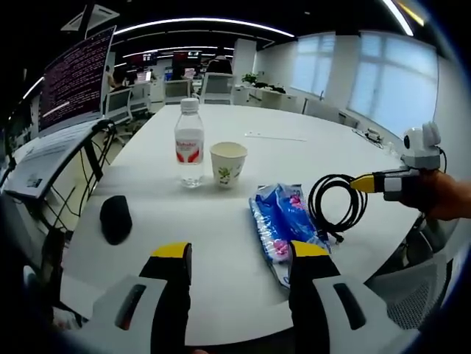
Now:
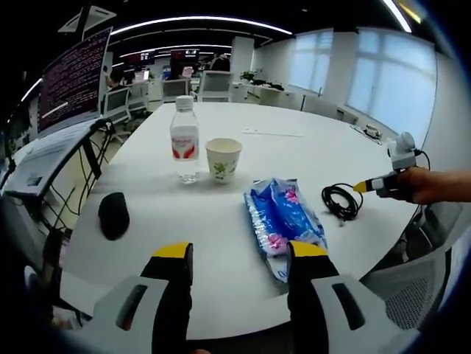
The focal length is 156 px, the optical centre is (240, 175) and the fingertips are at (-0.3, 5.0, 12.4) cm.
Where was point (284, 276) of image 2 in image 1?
[288, 281]
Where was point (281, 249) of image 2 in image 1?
[287, 255]
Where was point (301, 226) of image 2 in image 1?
[307, 232]
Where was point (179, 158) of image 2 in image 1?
[183, 161]
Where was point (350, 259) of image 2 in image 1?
[352, 266]
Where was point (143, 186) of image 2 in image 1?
[145, 190]
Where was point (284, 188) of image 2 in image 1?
[289, 193]
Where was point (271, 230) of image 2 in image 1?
[276, 236]
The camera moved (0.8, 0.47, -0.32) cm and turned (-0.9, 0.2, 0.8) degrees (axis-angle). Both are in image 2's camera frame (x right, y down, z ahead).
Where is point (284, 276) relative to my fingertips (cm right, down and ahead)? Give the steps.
Same point in image 1: (288, 281)
Lens distortion: too large to triangulate
Estimated depth ≈ 16.5 cm
Right of the camera ≈ 5.7 cm
Down from the camera ≈ 13.1 cm
From the fingertips = (right, down, depth) - fingertips = (5.7, 13.1, 16.5) - (-0.3, 5.0, 12.4) = (6.0, 8.1, 4.1) cm
Between the fingers? no
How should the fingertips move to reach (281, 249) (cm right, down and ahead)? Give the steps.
Same point in image 1: (287, 255)
Lens distortion: too large to triangulate
Estimated depth ≈ 20.0 cm
Right of the camera ≈ 5.9 cm
Down from the camera ≈ 10.5 cm
From the fingertips = (right, down, depth) - fingertips = (5.9, 10.5, 20.0) - (-0.3, 5.0, 12.4) = (6.2, 5.5, 7.6) cm
Between the fingers? no
